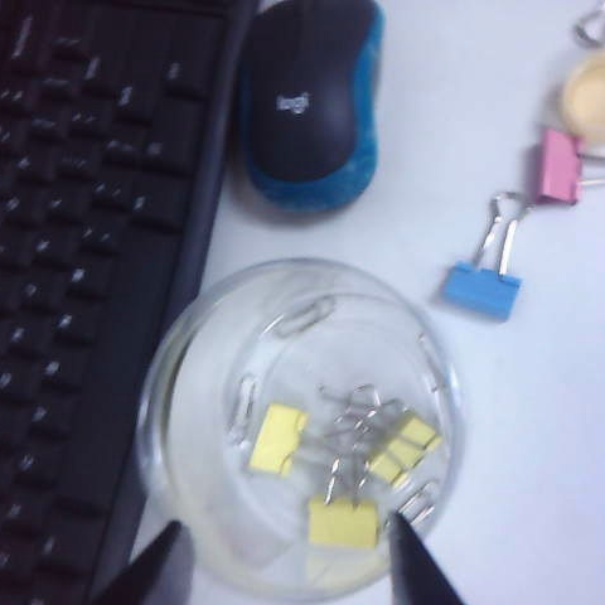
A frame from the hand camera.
Operator: Give the lateral move that would center the gripper on the keyboard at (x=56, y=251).
(1) left 11.2 centimetres
(2) right 11.2 centimetres
Robot: 1
Operator: Give the lateral move that would center the gripper on the pink clip at (x=556, y=167).
(1) left 8.6 centimetres
(2) right 8.6 centimetres
Robot: 2
Operator: Give the lateral move that would center the gripper on the clips.
Robot: right 0.8 centimetres
Operator: Give the lateral move that would center the gripper on the blue clip at (x=483, y=288).
(1) right 6.0 centimetres
(2) left 6.0 centimetres
Robot: 1
Operator: vertical distance from gripper axis to the blue-and-black mouse (end-effector frame)?
(1) down 4.2 centimetres
(2) up 4.2 centimetres
Robot: 2
Operator: would 40 centimetres of forward travel leave the gripper short of the keyboard
(1) No
(2) Yes
Robot: 1
Operator: How big a vertical shift, in the gripper's frame, aims the gripper at the pink clip at (x=556, y=167)?
(1) up 2.1 centimetres
(2) down 2.1 centimetres
Robot: 1
Operator: Distance the end effector must still advance to draw level with the blue-and-black mouse?
(1) 15.5 centimetres
(2) 22.4 centimetres
Robot: 1
